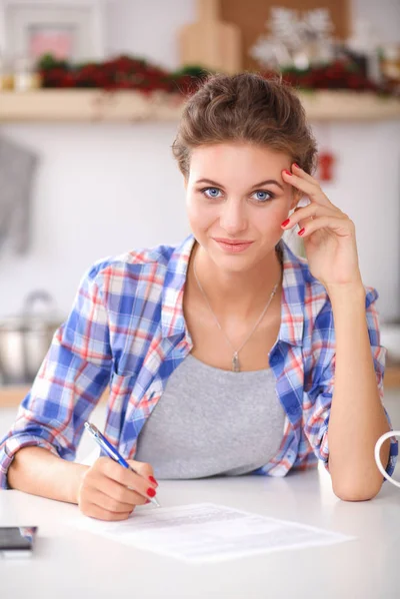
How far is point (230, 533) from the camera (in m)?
1.327
